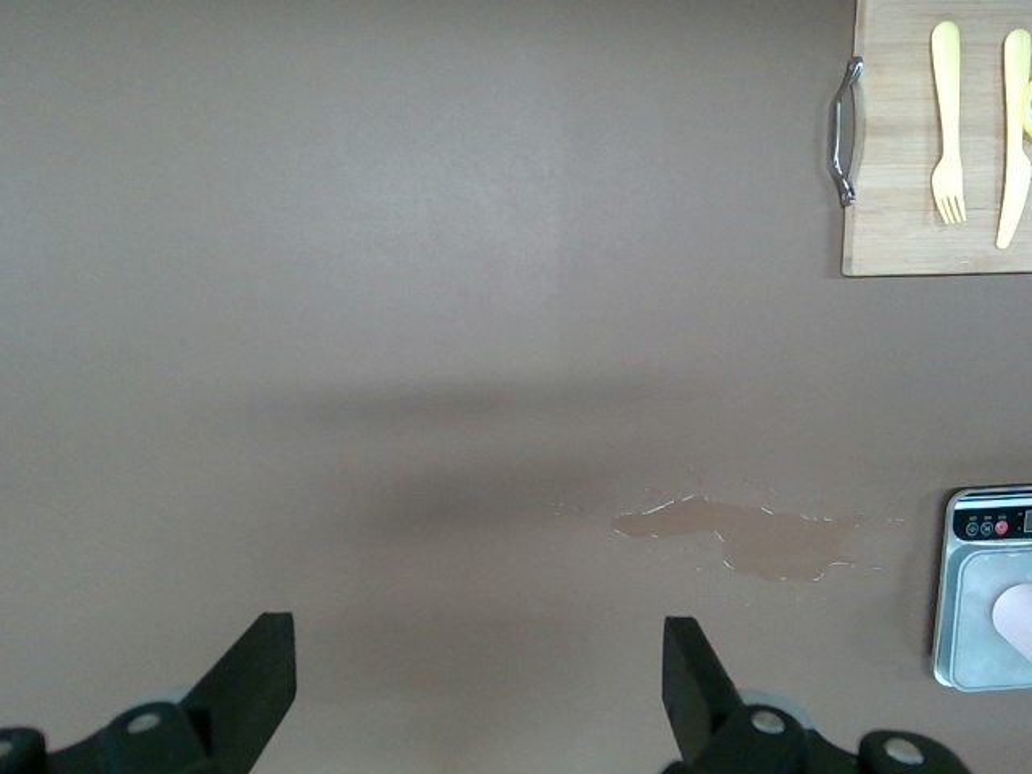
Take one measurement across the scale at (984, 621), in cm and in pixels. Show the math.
True span ≈ 19.9 cm
Edges: (982, 489), (982, 690)
Apparent span = 690 - 489 = 201 px
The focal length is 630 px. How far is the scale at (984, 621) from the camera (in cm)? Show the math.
Depth = focal length × true span / apparent span = 630 × 19.9 / 201 = 62.4 cm
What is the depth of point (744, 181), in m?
0.529
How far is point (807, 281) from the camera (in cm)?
54.9
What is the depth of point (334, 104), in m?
0.496
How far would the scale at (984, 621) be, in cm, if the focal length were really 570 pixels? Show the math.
Depth = focal length × true span / apparent span = 570 × 19.9 / 201 = 56.4 cm
